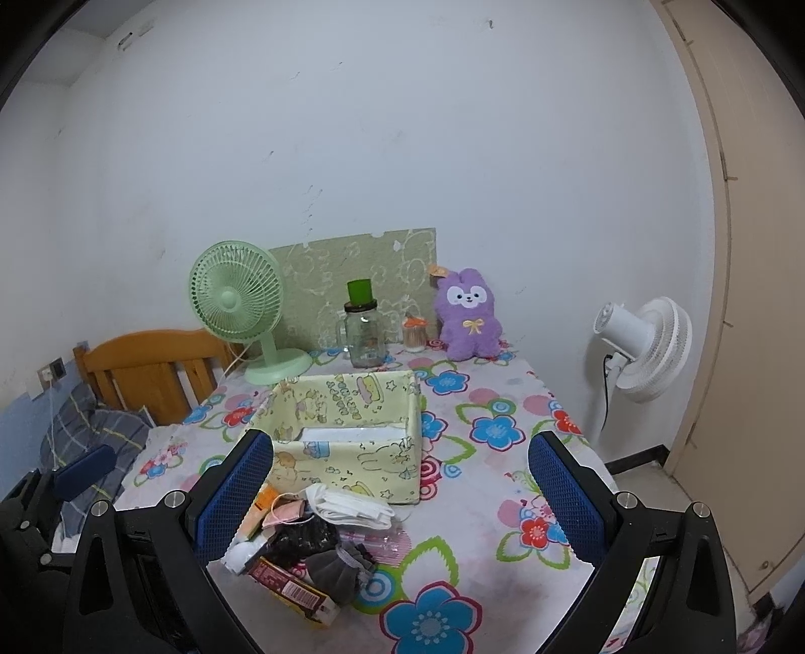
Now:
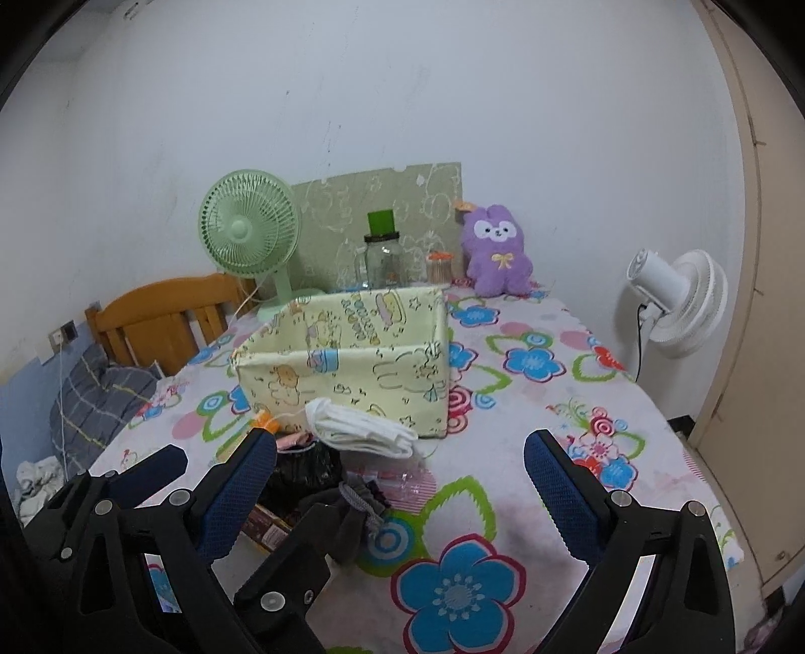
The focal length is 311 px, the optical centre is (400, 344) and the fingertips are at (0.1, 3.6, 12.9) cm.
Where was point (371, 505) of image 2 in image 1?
[361, 563]
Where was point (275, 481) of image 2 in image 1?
[284, 545]
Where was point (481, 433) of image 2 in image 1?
[448, 500]
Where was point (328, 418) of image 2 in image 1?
[324, 501]
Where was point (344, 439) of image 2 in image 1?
[338, 516]
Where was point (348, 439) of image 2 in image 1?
[341, 516]
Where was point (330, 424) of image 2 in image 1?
[326, 506]
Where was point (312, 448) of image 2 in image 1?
[312, 519]
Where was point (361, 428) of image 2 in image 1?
[351, 509]
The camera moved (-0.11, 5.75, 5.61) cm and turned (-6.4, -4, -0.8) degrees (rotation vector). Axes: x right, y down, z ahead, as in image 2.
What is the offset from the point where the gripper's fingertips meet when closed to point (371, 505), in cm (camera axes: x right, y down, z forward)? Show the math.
In image 1: (361, 563)
Lens distortion: too large to triangulate
Estimated depth ≈ 18.5 cm
Right of the camera ≈ -1.9 cm
Down from the camera ≈ 10.6 cm
Offset = (right, down, depth) - fingertips = (-1.9, 10.6, 18.5) - (0.1, 3.6, 12.9) = (-2.0, 7.0, 5.6) cm
Between the fingers? no
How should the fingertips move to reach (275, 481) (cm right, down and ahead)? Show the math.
In image 1: (284, 545)
Lens distortion: too large to triangulate
Estimated depth ≈ 19.4 cm
Right of the camera ≈ -8.9 cm
Down from the camera ≈ 9.7 cm
Offset = (right, down, depth) - fingertips = (-8.9, 9.7, 19.4) - (0.1, 3.6, 12.9) = (-9.0, 6.1, 6.5) cm
Between the fingers? no
